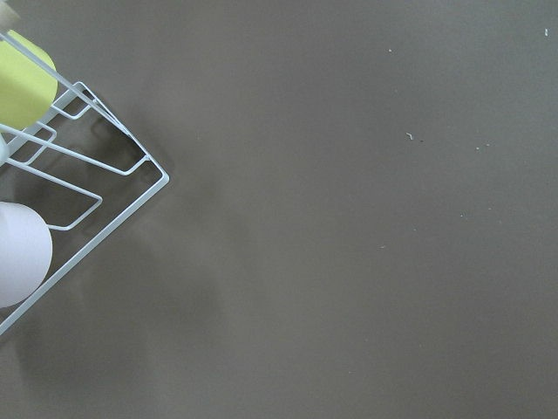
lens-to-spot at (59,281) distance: 387 millimetres.
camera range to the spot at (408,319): 352 millimetres.
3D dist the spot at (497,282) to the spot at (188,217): 281 millimetres.
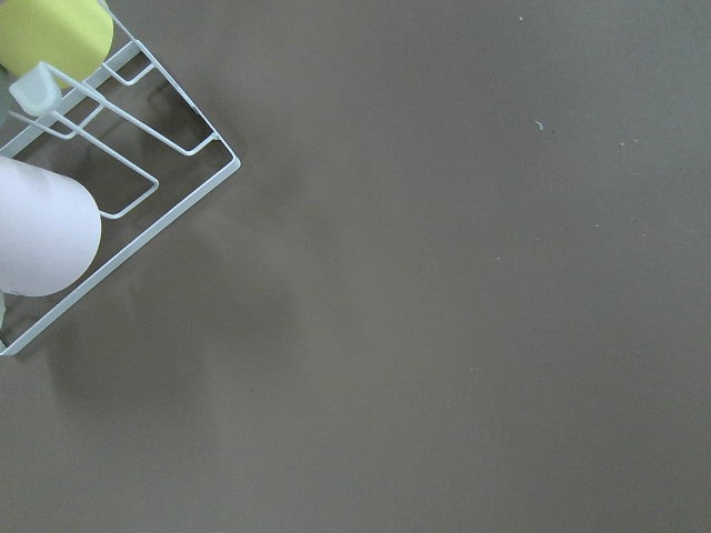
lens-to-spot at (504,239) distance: 383 millimetres.
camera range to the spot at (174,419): 393 millimetres.
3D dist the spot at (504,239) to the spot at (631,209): 93 millimetres.
